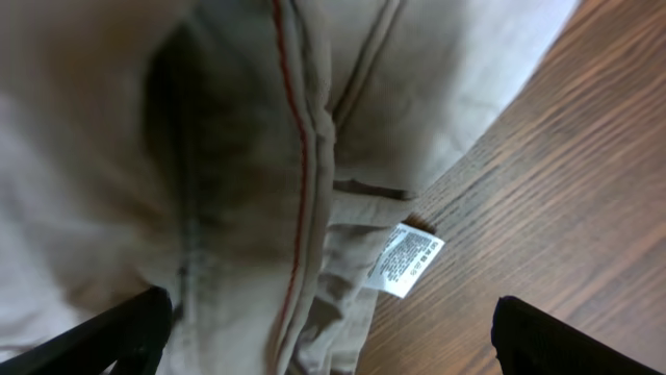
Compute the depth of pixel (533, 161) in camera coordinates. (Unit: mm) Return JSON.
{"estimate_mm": 151}
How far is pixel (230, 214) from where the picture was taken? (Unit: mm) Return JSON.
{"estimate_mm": 143}
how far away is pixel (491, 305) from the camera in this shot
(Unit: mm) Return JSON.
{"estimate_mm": 186}
